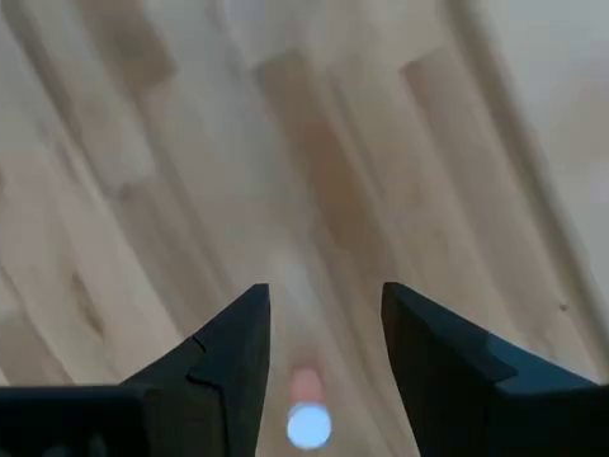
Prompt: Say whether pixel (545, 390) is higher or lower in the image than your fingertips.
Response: lower

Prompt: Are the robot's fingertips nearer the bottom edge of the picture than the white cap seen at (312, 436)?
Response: no

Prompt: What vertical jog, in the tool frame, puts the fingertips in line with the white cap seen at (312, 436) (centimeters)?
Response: down 15.1 centimeters

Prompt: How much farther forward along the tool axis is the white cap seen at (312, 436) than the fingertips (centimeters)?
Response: approx. 9.5 centimeters

